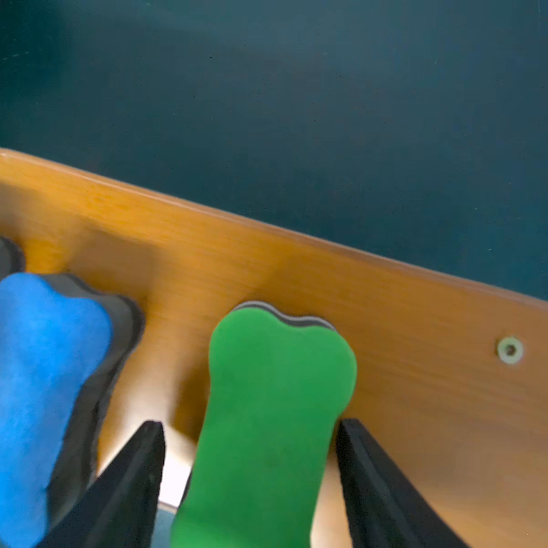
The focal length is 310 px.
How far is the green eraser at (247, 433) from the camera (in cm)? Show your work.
True size: about 3.2 cm
Endpoints: (203, 424), (328, 450)
Apparent size = sqrt((328 - 203)^2 + (450 - 424)^2) = 128 px
Distance from the camera = focal length * true size / apparent size = 310 * 3.2 / 128 = 7.8 cm
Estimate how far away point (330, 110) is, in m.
0.24
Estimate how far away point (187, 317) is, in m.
0.10
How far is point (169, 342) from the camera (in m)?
0.10
